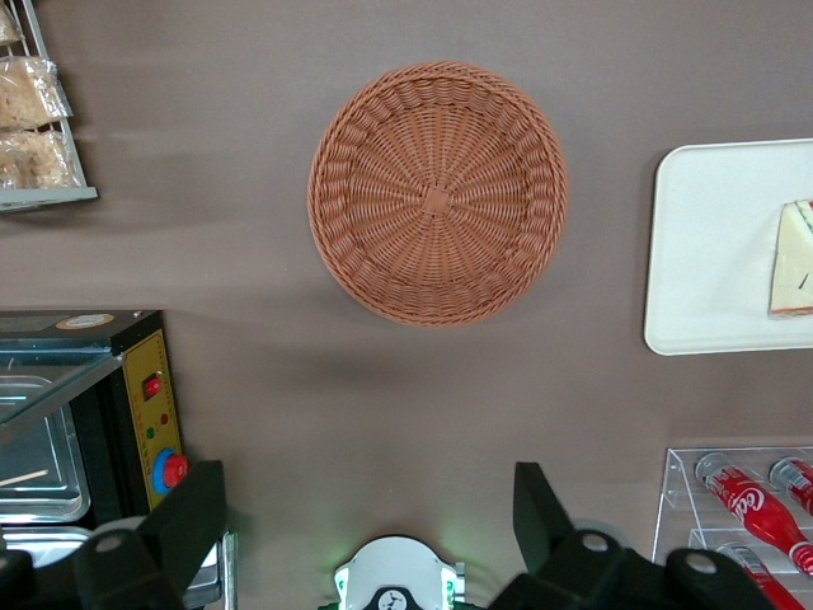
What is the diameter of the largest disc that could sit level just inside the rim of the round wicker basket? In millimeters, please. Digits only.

276

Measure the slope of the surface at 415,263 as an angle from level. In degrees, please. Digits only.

0

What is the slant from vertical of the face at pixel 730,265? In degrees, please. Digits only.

90

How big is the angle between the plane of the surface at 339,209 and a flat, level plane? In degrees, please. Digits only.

51

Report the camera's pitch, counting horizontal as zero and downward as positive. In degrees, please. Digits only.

74

